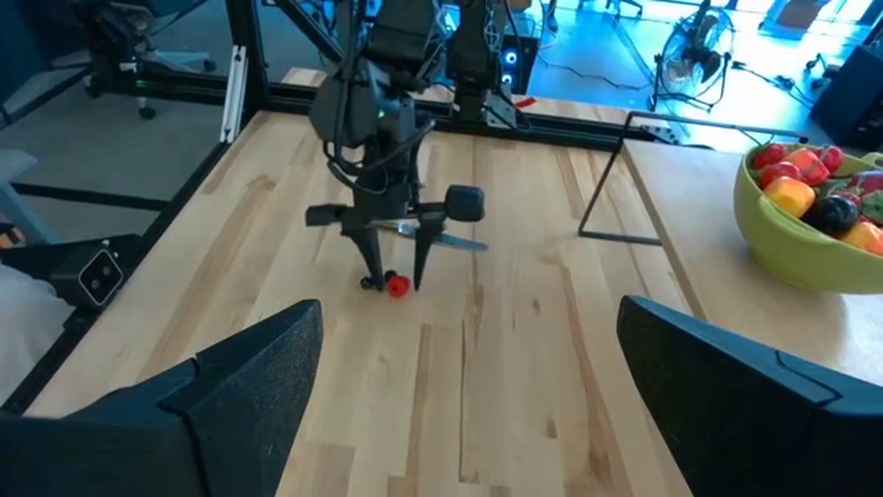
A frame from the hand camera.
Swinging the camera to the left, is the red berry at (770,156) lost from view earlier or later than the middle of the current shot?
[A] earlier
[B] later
A
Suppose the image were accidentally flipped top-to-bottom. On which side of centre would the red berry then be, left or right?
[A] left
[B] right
B
